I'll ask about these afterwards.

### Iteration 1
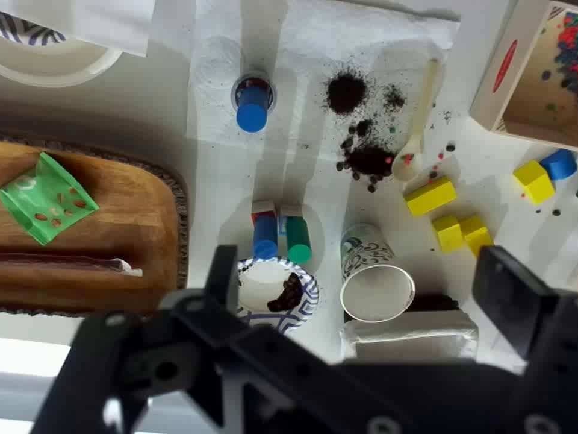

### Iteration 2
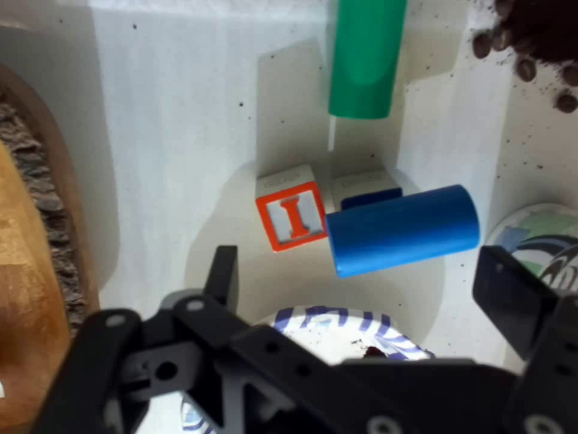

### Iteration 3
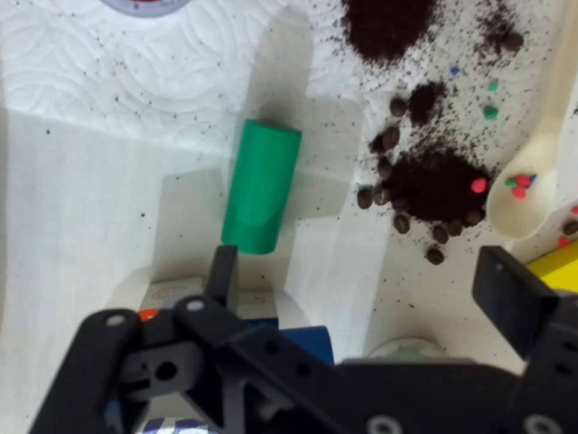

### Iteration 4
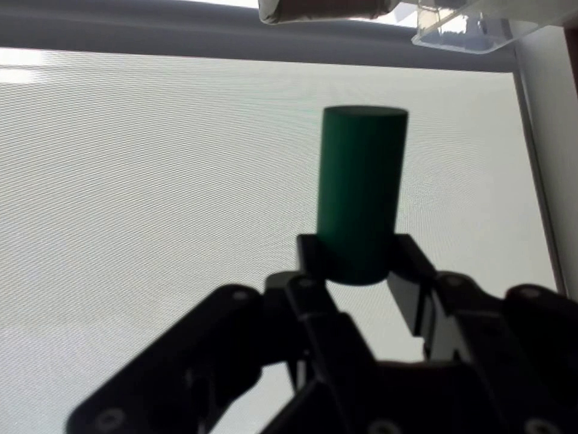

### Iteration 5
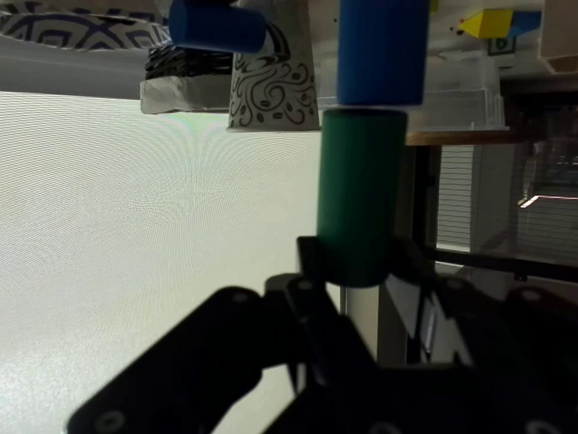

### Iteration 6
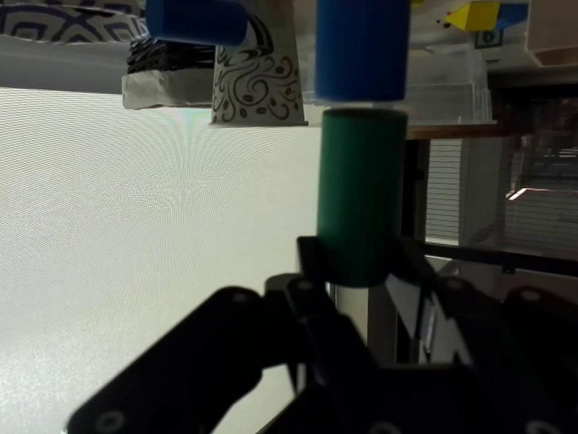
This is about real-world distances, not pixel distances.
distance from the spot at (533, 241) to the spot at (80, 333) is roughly 123.8 centimetres
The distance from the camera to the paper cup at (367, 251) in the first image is 53.5 centimetres.
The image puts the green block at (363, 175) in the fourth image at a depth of 13.9 centimetres.
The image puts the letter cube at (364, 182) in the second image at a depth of 21.7 centimetres.
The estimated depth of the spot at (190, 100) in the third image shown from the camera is 21.1 centimetres.
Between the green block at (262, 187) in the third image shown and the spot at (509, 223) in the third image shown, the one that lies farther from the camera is the spot at (509, 223) in the third image shown.
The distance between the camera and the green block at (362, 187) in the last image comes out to 14.3 centimetres.
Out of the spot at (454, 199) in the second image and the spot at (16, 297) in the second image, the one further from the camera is the spot at (16, 297) in the second image.
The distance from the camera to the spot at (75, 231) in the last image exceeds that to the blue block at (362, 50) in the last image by 52.9 centimetres.
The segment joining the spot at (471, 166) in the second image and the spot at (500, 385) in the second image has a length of 16.5 centimetres.
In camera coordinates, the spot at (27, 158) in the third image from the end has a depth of 54.5 centimetres.
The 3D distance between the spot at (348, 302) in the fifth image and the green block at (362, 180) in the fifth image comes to 121.4 centimetres.
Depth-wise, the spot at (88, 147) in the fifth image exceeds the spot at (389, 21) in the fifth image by 52.4 centimetres.
